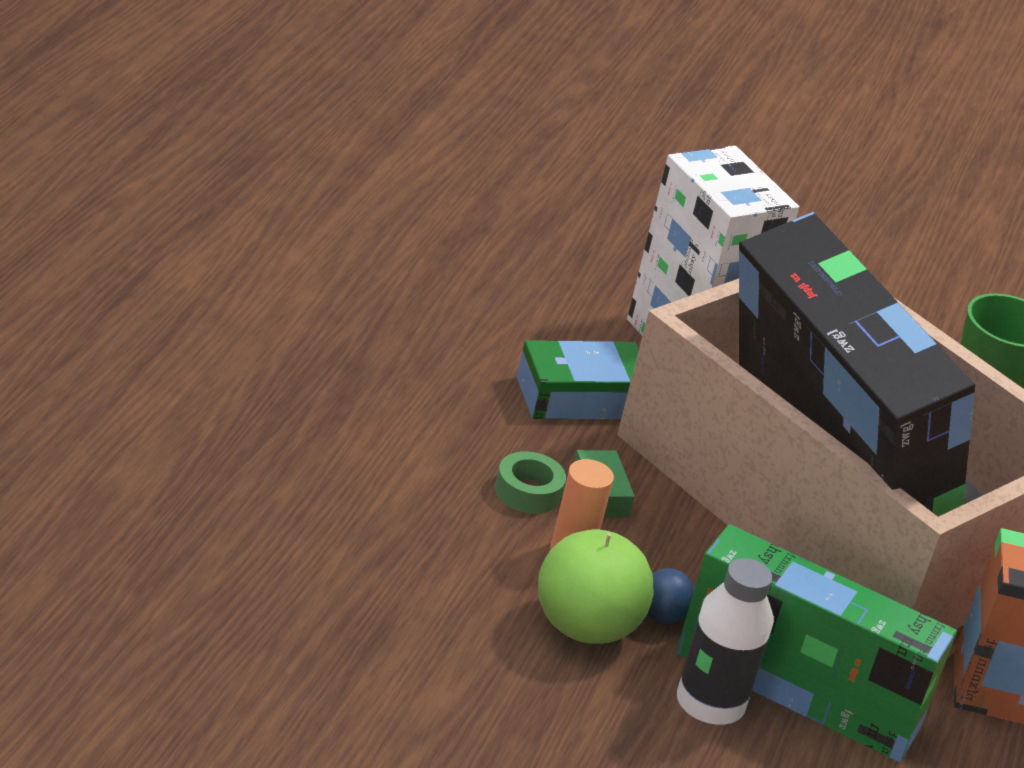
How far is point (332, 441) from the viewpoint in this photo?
186.9 cm

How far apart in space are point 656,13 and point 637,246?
0.464 meters

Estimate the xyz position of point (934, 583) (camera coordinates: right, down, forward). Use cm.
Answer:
(30.0, 14.2, 174.8)

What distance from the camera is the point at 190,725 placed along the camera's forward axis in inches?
62.88

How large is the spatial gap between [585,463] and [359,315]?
0.316 m

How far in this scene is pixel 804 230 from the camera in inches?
71.83

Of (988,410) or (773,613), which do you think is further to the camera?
(988,410)

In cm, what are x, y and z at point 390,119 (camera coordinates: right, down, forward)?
(-11.3, -24.5, 228.0)

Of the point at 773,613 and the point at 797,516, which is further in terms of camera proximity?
the point at 797,516

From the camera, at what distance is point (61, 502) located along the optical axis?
175.4 cm

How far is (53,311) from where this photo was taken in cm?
194.0

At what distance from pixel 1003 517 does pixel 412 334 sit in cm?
51.3

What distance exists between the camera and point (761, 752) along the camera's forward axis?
5.491ft

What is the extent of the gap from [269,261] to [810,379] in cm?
50.1

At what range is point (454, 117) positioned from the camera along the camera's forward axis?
90.71 inches

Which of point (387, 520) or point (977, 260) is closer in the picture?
point (387, 520)

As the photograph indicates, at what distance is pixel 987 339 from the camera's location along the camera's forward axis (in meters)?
1.965

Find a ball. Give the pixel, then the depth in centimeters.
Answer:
(670,596), 173.9 centimeters
